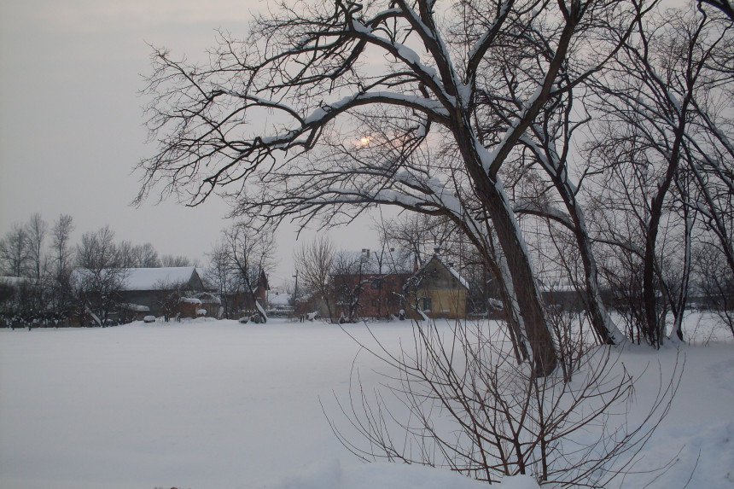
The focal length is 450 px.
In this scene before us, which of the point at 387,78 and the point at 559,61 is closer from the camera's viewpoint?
the point at 559,61

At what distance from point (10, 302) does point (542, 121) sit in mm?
30492

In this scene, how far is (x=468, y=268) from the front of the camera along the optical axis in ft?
10.2

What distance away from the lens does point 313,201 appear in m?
8.63

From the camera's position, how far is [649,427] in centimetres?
452

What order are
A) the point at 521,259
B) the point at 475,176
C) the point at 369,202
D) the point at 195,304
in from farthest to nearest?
the point at 195,304, the point at 369,202, the point at 475,176, the point at 521,259

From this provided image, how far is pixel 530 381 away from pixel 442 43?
6.30 m

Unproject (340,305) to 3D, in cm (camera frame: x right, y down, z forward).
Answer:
(-215, 492, 3616)

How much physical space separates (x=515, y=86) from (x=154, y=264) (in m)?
69.3

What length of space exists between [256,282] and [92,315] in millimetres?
13101

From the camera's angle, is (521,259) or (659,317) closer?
(521,259)

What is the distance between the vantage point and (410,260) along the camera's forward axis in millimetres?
27484

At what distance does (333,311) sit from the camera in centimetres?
3653

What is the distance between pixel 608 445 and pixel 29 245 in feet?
77.5

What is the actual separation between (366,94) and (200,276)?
47.6 metres

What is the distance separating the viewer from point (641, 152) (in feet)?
32.4

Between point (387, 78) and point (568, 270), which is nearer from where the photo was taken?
point (568, 270)

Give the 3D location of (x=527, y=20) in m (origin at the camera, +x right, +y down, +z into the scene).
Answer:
(3.00, -4.19, 8.47)

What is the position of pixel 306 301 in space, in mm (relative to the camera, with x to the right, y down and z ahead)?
(-5360, 5094, 40250)

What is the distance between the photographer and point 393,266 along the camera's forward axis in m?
2.66

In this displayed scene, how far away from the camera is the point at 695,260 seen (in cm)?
1009

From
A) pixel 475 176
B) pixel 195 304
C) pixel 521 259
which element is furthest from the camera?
pixel 195 304

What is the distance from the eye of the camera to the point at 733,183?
30.1 ft
